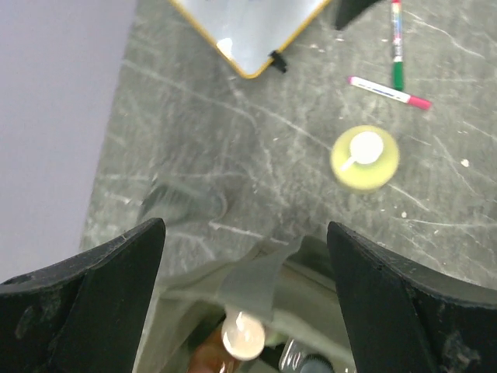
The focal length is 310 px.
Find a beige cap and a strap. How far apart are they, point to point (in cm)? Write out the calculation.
Beige cap: pixel (242, 335), depth ≈ 30.8 cm
Strap: pixel (260, 275), depth ≈ 22.0 cm
Gap in the image plane ≈ 8.8 cm
Depth gap = 30.8 − 22.0 = 8.8 cm
Distance = √(gap in the image plane² + depth gap²) = √(8.8² + 8.8²) = 12.4 cm
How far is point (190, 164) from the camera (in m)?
0.552
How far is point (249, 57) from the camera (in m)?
0.486
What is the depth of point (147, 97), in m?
0.594
